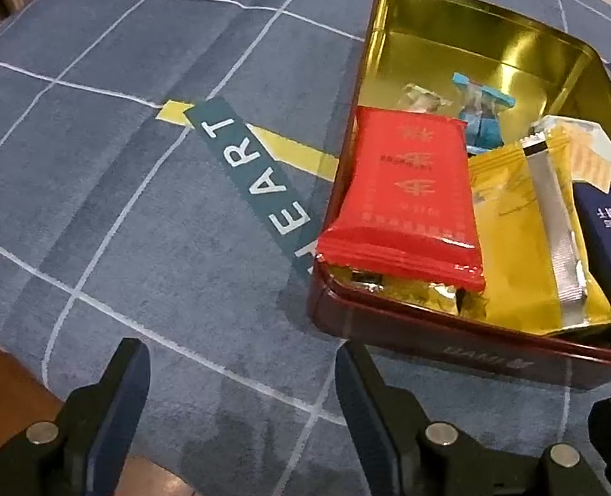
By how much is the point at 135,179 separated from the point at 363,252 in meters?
0.14

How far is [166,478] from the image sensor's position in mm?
591

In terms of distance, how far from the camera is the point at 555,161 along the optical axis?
0.18m

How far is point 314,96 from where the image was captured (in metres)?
0.26

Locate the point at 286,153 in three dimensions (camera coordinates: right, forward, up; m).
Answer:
(-0.010, 0.241, 0.053)

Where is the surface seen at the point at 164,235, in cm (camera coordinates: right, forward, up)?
(-7.0, 21.1, 0.6)

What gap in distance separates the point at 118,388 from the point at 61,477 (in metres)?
0.03

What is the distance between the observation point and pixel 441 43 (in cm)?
29.8

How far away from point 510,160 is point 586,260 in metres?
0.06

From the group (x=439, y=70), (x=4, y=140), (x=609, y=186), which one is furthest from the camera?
(x=439, y=70)

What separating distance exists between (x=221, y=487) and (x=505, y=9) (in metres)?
0.34

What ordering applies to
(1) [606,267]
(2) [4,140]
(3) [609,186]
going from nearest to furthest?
(1) [606,267]
(3) [609,186]
(2) [4,140]

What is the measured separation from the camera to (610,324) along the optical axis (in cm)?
14.7

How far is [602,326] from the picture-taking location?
14.9 cm

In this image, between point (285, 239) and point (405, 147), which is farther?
point (285, 239)

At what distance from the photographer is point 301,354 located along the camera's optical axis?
192 mm

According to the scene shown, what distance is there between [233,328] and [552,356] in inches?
5.58

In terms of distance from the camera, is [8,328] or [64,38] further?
[64,38]

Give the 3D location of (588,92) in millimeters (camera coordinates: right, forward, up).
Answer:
(217, 264, 111)

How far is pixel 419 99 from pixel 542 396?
0.18 metres

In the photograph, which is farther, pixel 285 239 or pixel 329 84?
pixel 329 84

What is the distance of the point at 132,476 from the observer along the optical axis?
585 mm

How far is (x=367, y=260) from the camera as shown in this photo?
15.3cm
